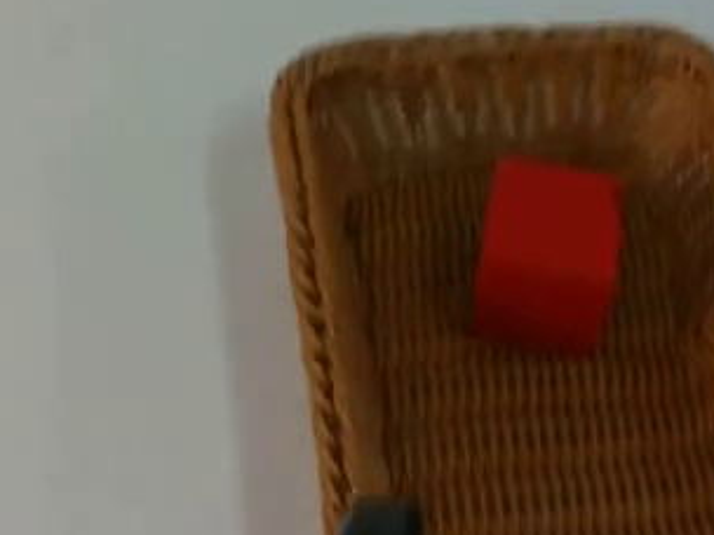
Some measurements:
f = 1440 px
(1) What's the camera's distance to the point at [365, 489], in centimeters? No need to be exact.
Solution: 47 cm
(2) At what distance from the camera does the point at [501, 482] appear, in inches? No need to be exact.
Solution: 21 in
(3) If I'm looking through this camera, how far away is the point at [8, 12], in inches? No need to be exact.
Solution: 26 in
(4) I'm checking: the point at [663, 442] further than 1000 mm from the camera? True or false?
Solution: false
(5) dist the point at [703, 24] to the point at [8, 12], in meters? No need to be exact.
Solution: 0.33 m
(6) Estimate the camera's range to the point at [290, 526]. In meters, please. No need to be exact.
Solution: 0.52 m
